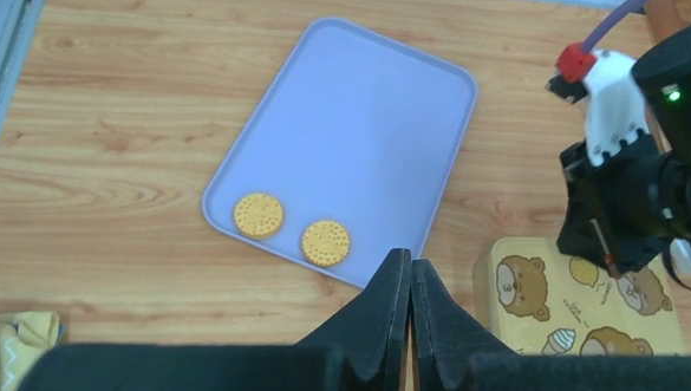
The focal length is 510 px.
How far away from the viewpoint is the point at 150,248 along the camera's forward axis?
0.504 meters

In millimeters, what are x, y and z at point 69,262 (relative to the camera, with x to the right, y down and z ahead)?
(-247, 61, 493)

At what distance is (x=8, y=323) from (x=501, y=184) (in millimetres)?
476

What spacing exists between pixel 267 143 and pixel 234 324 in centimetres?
19.3

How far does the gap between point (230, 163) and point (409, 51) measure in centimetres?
25.9

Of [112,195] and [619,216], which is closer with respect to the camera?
[619,216]

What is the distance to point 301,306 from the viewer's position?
49.0 centimetres

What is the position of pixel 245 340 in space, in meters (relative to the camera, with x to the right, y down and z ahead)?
(-0.089, 0.131, 0.473)

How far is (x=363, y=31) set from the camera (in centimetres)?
63.6

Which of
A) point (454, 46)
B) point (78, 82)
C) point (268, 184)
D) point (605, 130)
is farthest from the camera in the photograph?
point (454, 46)

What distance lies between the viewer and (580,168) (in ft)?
1.094

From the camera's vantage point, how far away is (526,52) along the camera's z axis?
26.02 inches

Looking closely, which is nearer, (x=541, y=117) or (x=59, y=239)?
(x=59, y=239)

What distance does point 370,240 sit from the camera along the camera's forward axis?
0.521 m

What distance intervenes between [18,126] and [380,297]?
0.561 meters

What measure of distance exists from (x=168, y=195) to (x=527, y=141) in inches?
15.92

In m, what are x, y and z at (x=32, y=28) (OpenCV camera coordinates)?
(-0.342, -0.184, 0.609)

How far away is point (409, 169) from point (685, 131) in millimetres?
334

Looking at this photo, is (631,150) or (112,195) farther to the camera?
(112,195)

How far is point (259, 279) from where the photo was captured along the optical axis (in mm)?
498

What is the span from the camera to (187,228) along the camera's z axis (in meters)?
0.515

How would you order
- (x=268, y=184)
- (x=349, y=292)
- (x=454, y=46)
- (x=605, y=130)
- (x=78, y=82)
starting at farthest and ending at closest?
(x=454, y=46) > (x=78, y=82) > (x=268, y=184) > (x=349, y=292) > (x=605, y=130)

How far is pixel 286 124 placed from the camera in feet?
1.884
